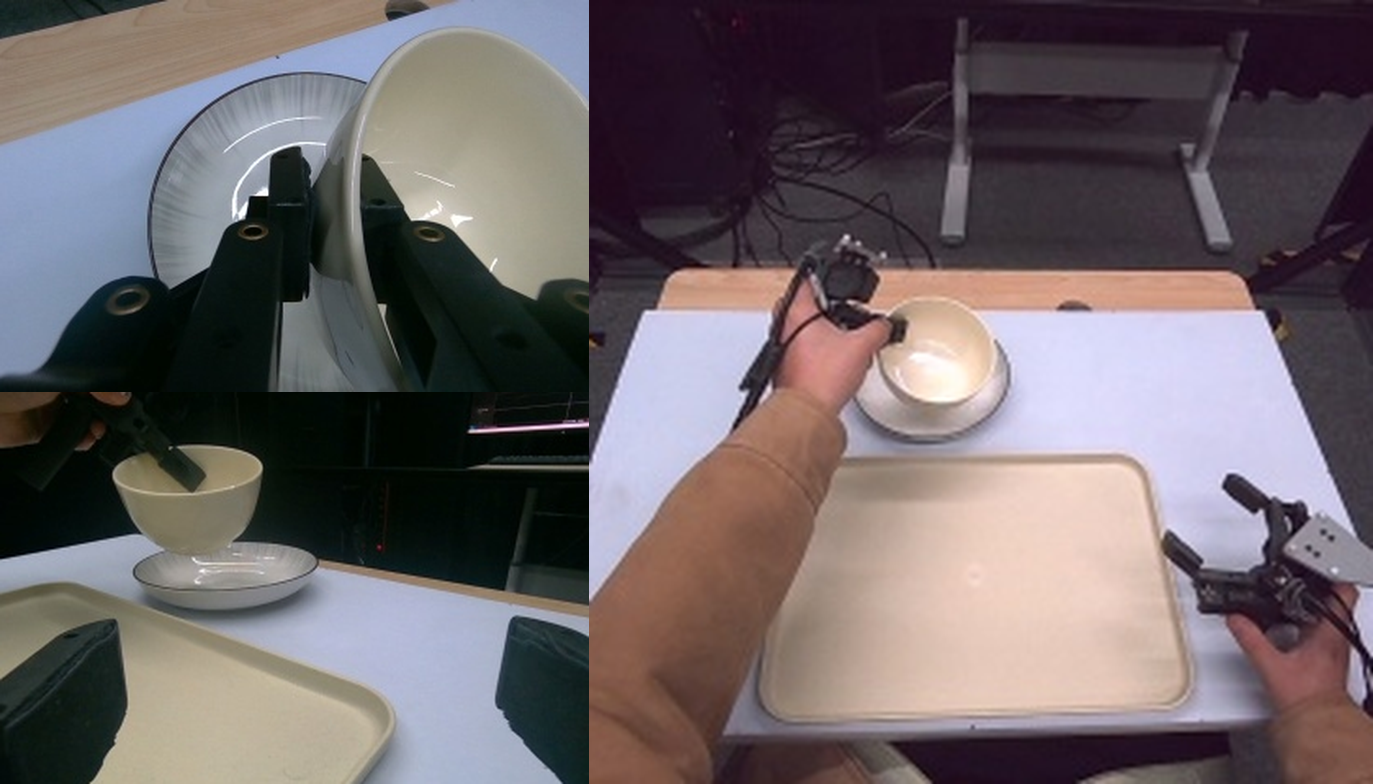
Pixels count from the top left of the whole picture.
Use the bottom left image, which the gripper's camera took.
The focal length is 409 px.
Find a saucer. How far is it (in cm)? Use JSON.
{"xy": [224, 576], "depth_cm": 45.2}
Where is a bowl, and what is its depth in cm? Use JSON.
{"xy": [188, 496], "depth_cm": 30.2}
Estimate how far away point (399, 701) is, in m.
0.232
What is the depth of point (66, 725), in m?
0.066
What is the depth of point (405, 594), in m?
0.401
